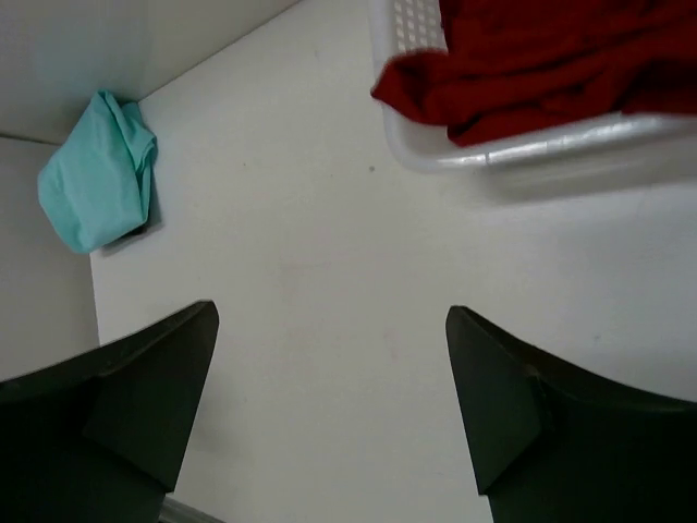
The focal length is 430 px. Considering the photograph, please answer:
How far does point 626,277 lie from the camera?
32.9cm

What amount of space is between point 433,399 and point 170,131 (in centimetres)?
56.8

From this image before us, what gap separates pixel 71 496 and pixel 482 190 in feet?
1.242

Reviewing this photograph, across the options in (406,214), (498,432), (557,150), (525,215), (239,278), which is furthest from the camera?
(239,278)

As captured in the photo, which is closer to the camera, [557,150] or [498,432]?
[498,432]

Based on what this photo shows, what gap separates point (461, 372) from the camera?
0.436ft

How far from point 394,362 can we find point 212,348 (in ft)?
1.099

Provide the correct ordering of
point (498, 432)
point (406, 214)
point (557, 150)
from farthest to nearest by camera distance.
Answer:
point (406, 214), point (557, 150), point (498, 432)

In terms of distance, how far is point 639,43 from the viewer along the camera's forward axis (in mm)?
245

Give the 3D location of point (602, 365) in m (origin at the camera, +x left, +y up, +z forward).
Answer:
(-0.206, -0.079, 0.342)

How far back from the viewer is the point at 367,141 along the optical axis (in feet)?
1.521

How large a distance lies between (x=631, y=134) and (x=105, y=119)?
718 mm

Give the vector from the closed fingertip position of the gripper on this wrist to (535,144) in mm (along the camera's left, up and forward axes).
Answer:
(-125, 96, 121)

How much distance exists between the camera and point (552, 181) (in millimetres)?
357

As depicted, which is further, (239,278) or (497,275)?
(239,278)

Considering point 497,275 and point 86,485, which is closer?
point 86,485

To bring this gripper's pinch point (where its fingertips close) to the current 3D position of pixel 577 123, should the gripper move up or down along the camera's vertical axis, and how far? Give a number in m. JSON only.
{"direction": "up", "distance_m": 0.106}

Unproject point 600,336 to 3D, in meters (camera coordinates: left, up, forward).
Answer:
(-0.204, -0.055, 0.342)

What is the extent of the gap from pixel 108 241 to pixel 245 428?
413 mm

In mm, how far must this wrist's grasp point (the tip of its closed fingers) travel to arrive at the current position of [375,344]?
333

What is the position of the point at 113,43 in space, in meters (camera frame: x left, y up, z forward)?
(0.305, 0.292, 0.548)

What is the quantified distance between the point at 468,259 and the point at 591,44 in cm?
19.9

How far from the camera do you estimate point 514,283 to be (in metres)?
0.380

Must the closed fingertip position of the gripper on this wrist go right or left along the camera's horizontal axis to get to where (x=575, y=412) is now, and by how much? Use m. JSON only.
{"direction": "right", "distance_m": 0.042}

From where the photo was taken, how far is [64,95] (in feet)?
2.201

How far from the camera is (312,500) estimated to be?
54.6 centimetres

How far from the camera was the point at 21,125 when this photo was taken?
75.9 cm
